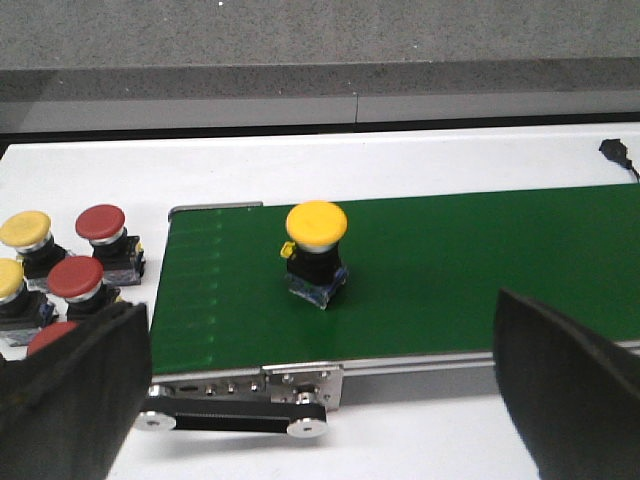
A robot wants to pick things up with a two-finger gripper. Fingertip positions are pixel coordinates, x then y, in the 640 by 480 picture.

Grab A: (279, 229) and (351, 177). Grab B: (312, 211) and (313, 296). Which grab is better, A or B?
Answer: B

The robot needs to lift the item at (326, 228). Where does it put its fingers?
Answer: [[272, 248], [360, 246]]

